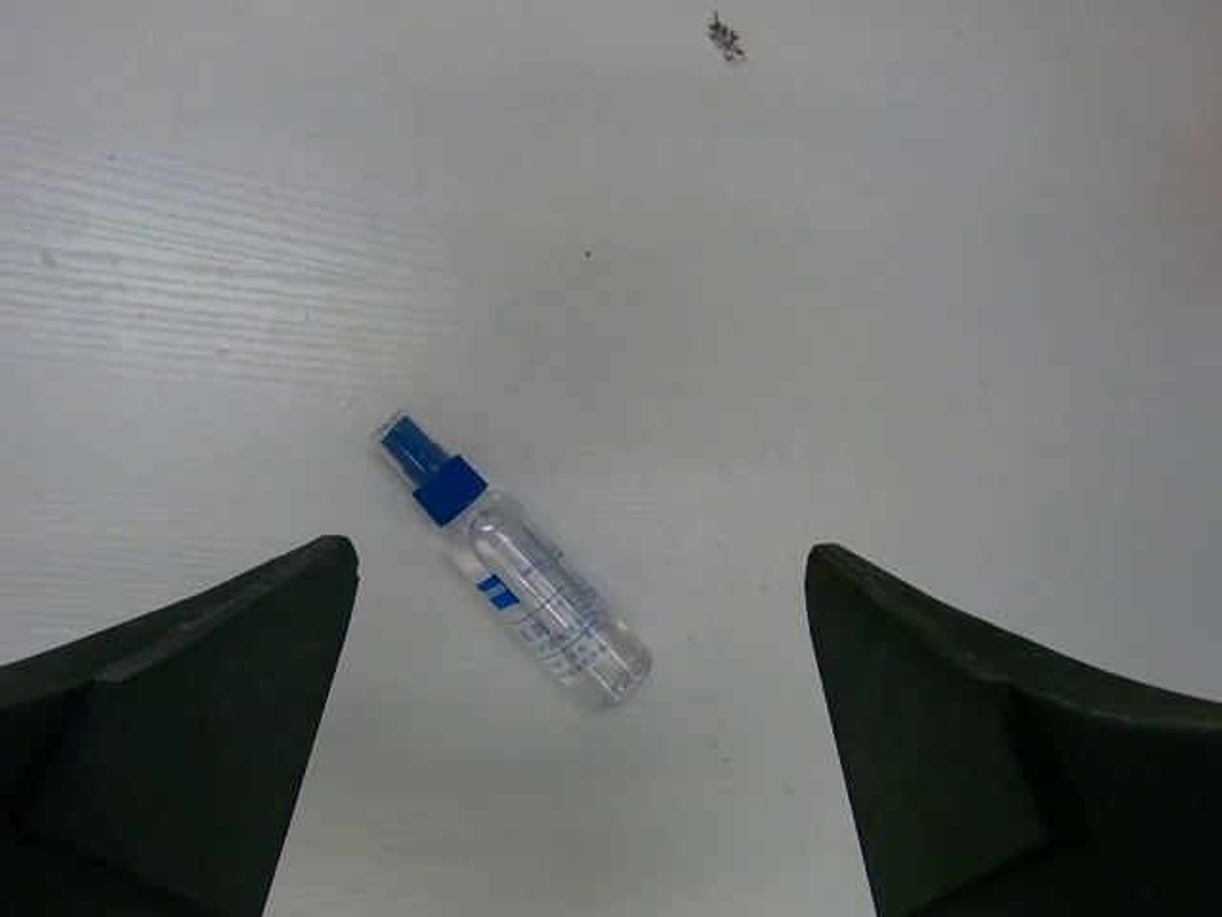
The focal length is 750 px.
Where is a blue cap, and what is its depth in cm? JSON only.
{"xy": [447, 486], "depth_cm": 25.7}
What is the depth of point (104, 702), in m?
0.076
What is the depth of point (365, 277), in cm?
27.2
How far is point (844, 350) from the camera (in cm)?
34.3
